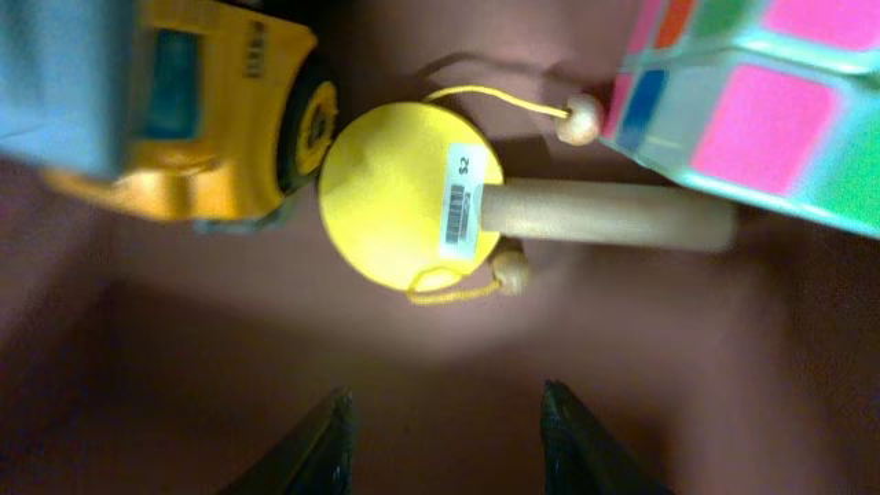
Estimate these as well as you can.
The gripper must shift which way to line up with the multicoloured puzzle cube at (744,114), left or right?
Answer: right
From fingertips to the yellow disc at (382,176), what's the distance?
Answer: 5.9 cm
